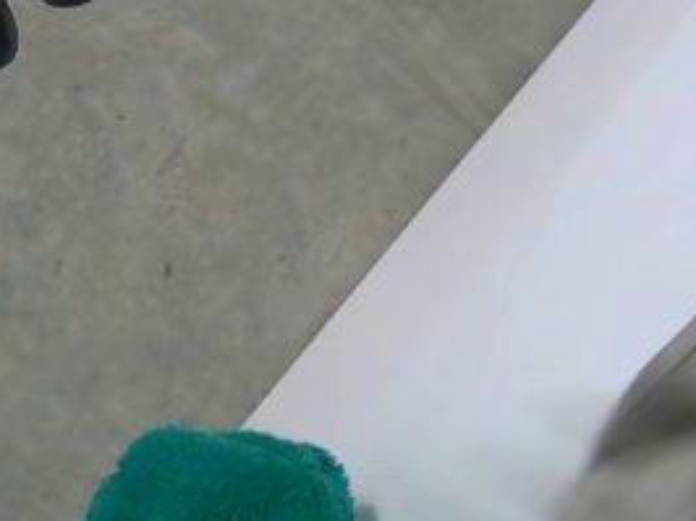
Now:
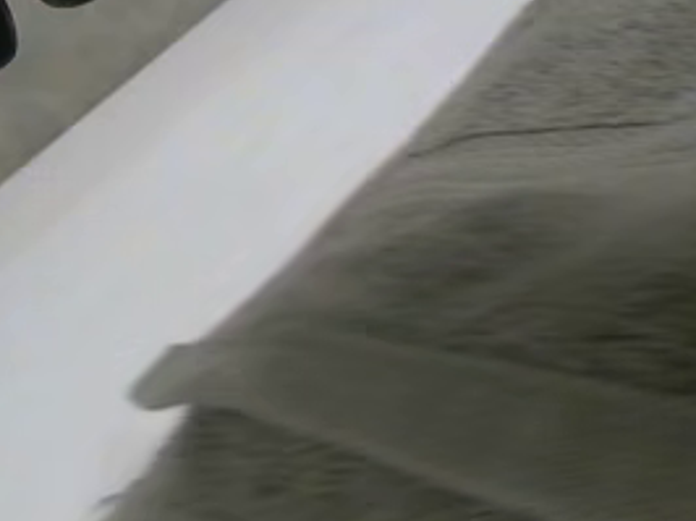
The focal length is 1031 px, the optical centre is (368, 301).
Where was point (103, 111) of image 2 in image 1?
[573, 40]
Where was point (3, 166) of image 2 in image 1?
[486, 111]
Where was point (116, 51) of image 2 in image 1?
out of view
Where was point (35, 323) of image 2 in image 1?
[622, 203]
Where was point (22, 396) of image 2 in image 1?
[650, 255]
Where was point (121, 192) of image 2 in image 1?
[653, 85]
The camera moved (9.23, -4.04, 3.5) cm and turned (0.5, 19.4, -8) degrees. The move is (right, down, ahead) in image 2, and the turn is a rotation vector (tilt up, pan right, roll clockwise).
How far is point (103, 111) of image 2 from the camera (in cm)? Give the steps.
Match in image 1: (573, 40)
Lens distortion: small
With the camera's turn undone = (573, 40) rotated by (-0.5, -19.4, 8) degrees = (255, 60)
Parallax in x = 255 − 103 = 152 px
Pixels from centre = 255 − 368 = -113 px
Depth = (focal length × move right − pixels from centre × move ahead) ÷ parallax = (1031 × 9.23 − (-113) × 3.5) ÷ 152 = (9516.13 − (-395.5)) ÷ 152 = 9911.63 ÷ 152 = 65.2 cm
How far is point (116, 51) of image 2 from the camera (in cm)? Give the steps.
Match in image 1: out of view, so can't triangulate
Estimated depth ≈ 67.2 cm
